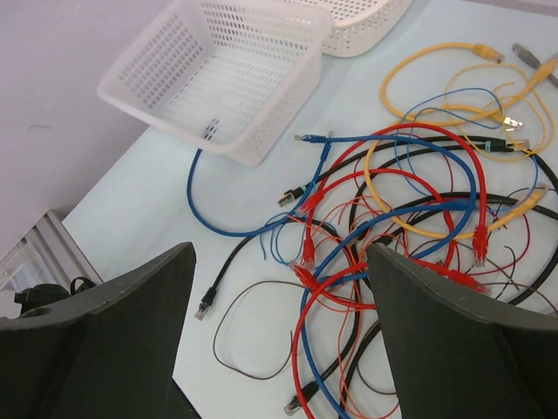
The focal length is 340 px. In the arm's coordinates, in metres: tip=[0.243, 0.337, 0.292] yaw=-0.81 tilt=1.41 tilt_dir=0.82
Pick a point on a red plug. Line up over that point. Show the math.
Red plug: at (481, 231)
Where the gripper would land: (368, 340)
Gap right in the picture ≈ 0.133 m
Gap up in the picture ≈ 0.097 m
Picture right, in the arm's axes = (cos(yaw), sin(yaw)) = (cos(-0.81), sin(-0.81)) = (0.689, -0.724)
Picture up, in the arm's axes = (-sin(yaw), cos(yaw)) = (0.724, 0.689)
Move = gap right * picture right + gap up * picture up = 0.133 * (0.689, -0.724) + 0.097 * (0.724, 0.689) = (0.162, -0.029) m
Target = tip + move = (0.243, 0.337) + (0.162, -0.029) = (0.405, 0.308) m
Length of the move = sqrt(0.162^2 + (-0.029)^2) = 0.165 m
Lined up before moving (within 0.02 m)? 0.165 >= 0.02, so no
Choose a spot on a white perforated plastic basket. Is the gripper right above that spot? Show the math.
White perforated plastic basket: at (363, 21)
Where the gripper would land: (368, 340)
Gap right in the picture ≈ 0.057 m
Gap up in the picture ≈ 0.410 m
Picture right, in the arm's axes = (cos(yaw), sin(yaw)) = (cos(-0.81), sin(-0.81)) = (0.689, -0.724)
Picture up, in the arm's axes = (-sin(yaw), cos(yaw)) = (0.724, 0.689)
Move = gap right * picture right + gap up * picture up = 0.057 * (0.689, -0.724) + 0.410 * (0.724, 0.689) = (0.336, 0.241) m
Target = tip + move = (0.243, 0.337) + (0.336, 0.241) = (0.579, 0.578) m
Length of the move = sqrt(0.336^2 + 0.241^2) = 0.413 m
Lined up (within 0.02 m)? 0.413 >= 0.02, so no
